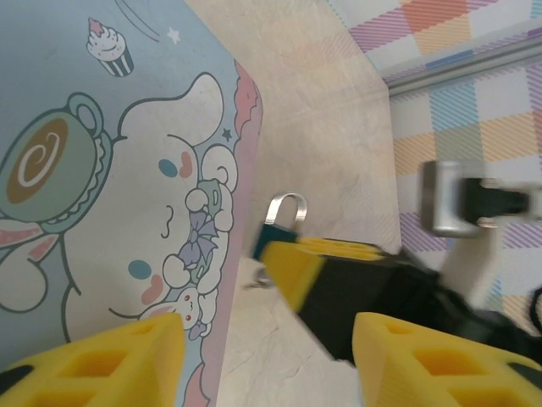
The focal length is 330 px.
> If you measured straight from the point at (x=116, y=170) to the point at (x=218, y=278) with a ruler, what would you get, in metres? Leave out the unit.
0.05
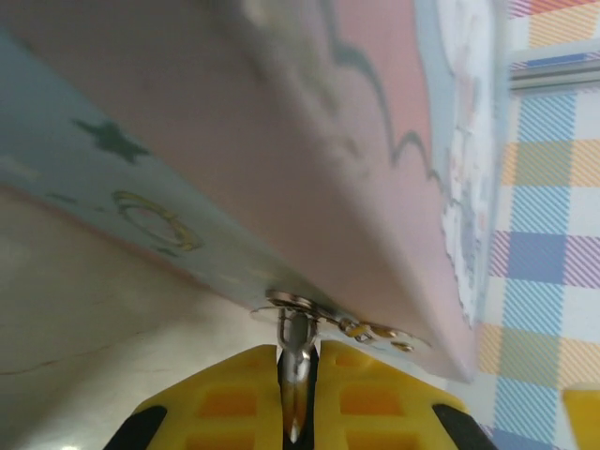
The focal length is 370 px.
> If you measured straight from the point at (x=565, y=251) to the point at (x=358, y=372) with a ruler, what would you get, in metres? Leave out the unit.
0.73
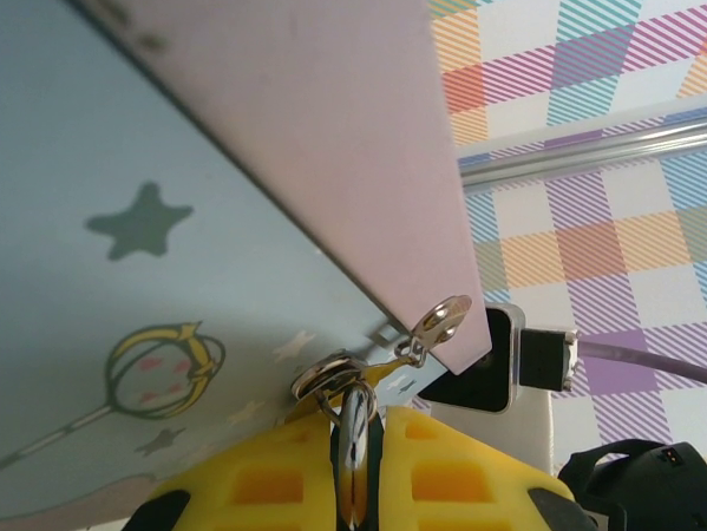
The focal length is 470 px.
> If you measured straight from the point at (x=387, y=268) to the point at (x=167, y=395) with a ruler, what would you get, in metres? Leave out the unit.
0.03
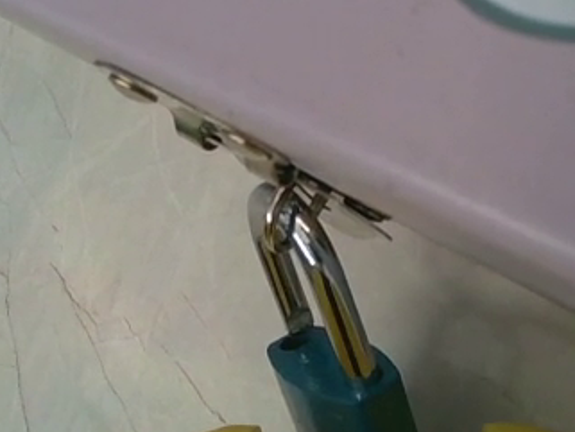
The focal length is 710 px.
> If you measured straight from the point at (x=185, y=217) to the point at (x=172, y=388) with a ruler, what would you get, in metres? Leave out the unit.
0.03
